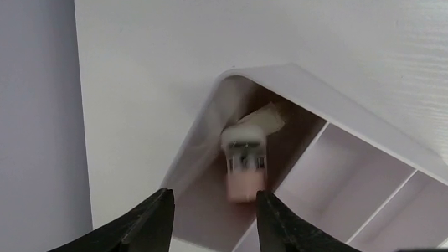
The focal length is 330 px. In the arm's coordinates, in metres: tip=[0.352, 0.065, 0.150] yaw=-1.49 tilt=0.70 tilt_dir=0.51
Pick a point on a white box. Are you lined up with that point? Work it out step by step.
White box: pixel (199, 134)
Going straight down, the gripper lands at: (271, 139)
Offset right in the image: about -0.010 m
Offset up in the image: about 0.026 m
Image right, in the arm's axes = (cos(yaw), sin(yaw)) = (cos(-1.49), sin(-1.49)) = (0.081, -0.997)
Image up, in the arm's axes = (-sin(yaw), cos(yaw)) = (0.997, 0.081)
Move = offset right * image right + offset up * image up = -0.010 * (0.081, -0.997) + 0.026 * (0.997, 0.081) = (0.025, 0.012) m
New position = tip + move = (0.352, 0.065) + (0.025, 0.012) = (0.377, 0.077) m
Length of the move = sqrt(0.025^2 + 0.012^2) = 0.028 m
Lined up (within 0.02 m)? 0.028 >= 0.02, so no
